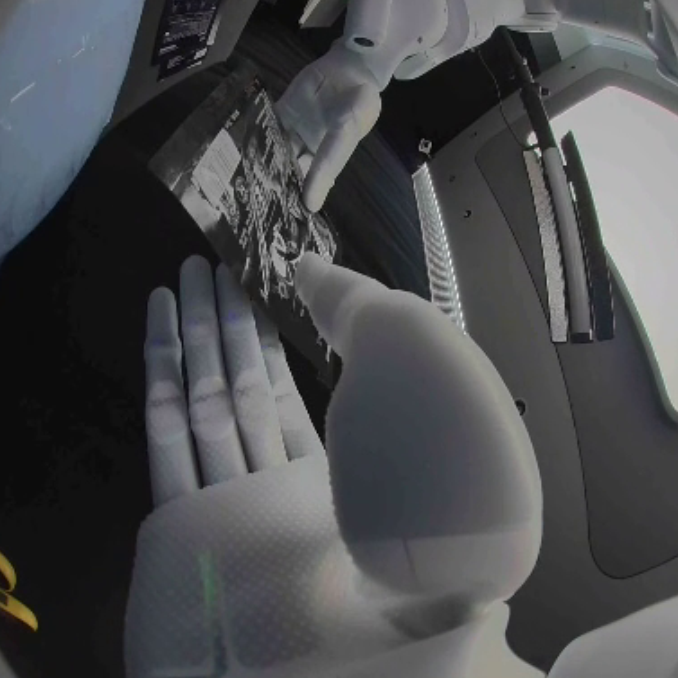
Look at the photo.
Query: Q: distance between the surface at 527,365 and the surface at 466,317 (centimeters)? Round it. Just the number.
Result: 51
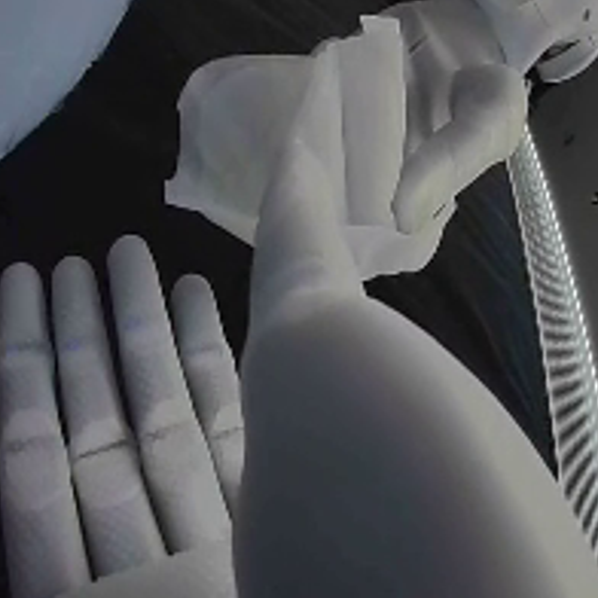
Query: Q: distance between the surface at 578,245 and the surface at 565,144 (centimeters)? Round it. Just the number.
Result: 70
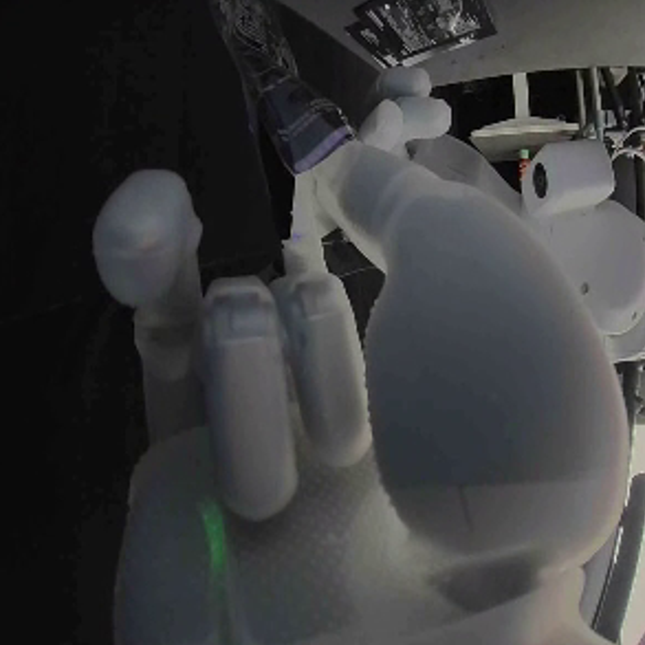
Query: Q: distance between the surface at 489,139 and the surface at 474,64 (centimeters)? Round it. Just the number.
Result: 113
